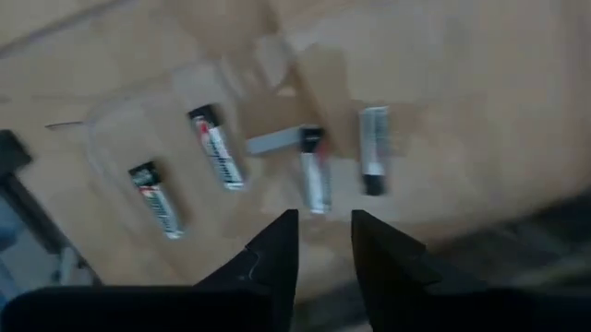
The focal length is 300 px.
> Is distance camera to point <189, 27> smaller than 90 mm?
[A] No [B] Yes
[A]
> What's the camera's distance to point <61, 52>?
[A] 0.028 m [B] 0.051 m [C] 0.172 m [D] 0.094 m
[C]
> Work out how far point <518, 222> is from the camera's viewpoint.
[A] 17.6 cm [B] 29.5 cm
[A]
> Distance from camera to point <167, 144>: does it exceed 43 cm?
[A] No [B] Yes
[A]
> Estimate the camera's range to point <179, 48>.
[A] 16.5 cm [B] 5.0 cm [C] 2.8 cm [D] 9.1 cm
[A]
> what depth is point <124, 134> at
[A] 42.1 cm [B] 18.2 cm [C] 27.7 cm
[B]
